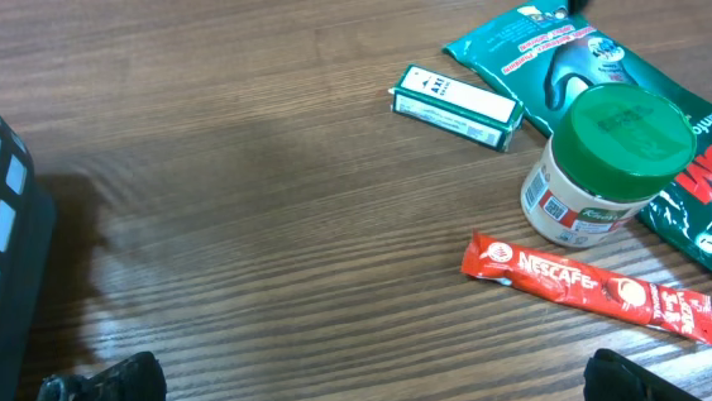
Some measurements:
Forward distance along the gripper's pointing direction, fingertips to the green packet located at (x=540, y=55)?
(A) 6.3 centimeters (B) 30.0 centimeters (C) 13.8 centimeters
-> (B) 30.0 centimeters
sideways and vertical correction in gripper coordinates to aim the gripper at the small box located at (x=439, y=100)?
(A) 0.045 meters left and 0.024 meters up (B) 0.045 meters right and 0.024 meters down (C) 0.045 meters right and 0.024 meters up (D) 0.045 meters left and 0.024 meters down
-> (C) 0.045 meters right and 0.024 meters up
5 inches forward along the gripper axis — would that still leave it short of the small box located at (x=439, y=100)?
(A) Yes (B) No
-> (A) Yes
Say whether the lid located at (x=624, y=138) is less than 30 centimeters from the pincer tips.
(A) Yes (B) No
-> (A) Yes
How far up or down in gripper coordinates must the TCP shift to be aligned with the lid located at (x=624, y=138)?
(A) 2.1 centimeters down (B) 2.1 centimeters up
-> (B) 2.1 centimeters up
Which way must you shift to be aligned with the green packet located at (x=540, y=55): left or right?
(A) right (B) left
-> (A) right
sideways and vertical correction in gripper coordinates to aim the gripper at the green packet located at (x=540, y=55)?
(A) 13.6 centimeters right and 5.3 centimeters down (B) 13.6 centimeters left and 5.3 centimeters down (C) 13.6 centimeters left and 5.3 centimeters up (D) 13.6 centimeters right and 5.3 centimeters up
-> (D) 13.6 centimeters right and 5.3 centimeters up
